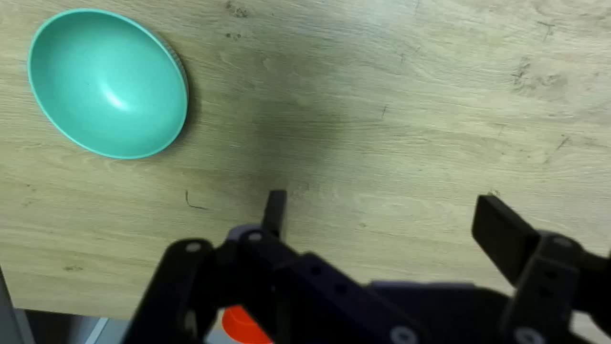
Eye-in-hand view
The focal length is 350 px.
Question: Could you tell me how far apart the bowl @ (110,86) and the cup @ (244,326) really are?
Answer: The bowl @ (110,86) and the cup @ (244,326) sit about 0.332 meters from each other.

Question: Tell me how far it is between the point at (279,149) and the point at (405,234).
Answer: distance from the point at (279,149) to the point at (405,234) is roughly 0.235 meters

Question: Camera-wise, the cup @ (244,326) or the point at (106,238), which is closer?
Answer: Of the cup @ (244,326) and the point at (106,238), the lower depth value goes to the cup @ (244,326).

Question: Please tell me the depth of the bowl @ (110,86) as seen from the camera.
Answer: Seen from the camera, the bowl @ (110,86) lies at a depth of 0.412 meters.

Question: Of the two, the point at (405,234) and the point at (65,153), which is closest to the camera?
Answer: Of the two, the point at (405,234) and the point at (65,153), the one nearest the camera is the point at (65,153).

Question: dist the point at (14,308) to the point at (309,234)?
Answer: Going straight from the point at (14,308) to the point at (309,234) covers 0.532 meters.

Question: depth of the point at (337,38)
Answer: The z-distance from the camera to the point at (337,38) is 0.392 meters.

